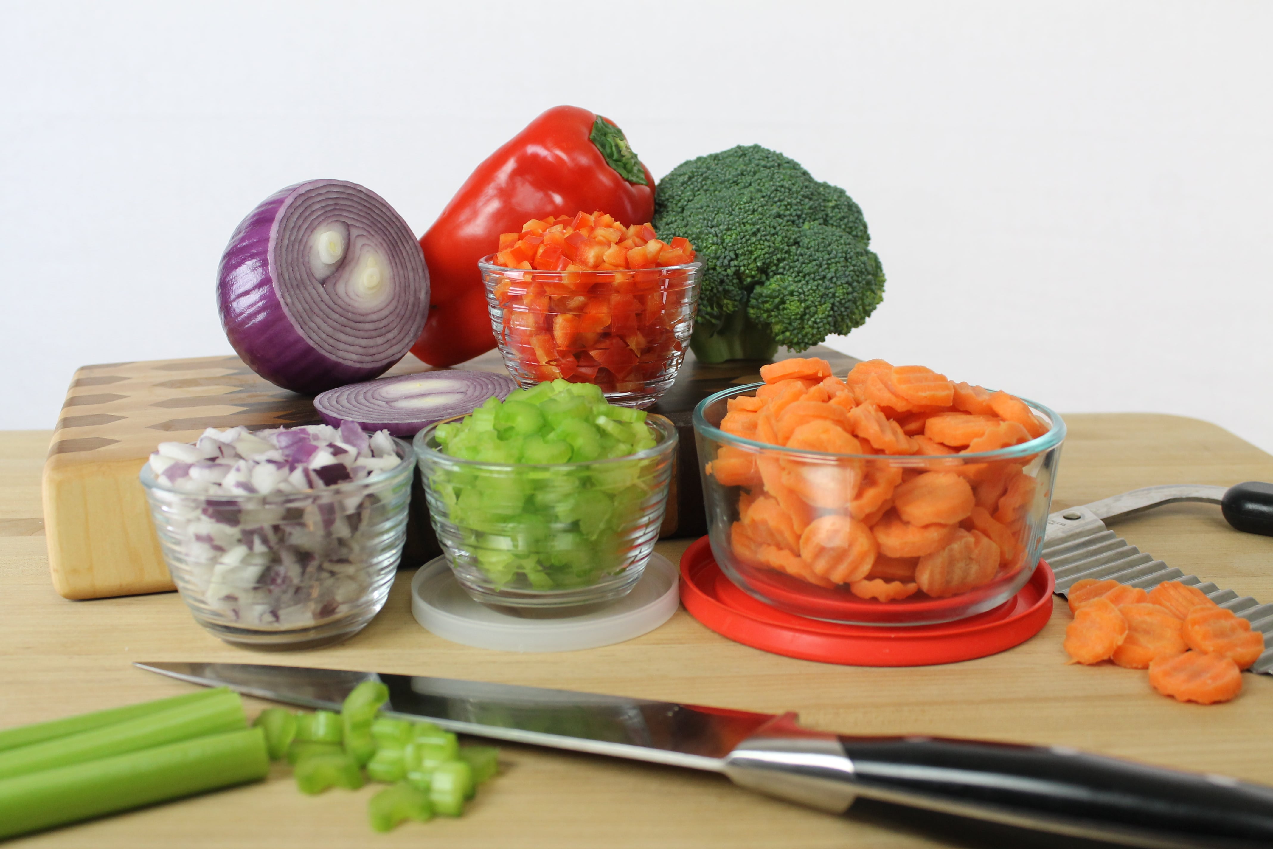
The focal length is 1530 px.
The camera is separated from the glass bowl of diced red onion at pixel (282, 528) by 553 mm.
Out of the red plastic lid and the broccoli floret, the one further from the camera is the broccoli floret.
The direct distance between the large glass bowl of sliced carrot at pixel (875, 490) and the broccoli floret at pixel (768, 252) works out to 273 mm.
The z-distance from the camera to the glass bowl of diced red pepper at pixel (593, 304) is 682 mm.
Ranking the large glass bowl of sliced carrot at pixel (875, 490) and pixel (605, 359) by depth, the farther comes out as pixel (605, 359).
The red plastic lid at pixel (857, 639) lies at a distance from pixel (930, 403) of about 94 mm.
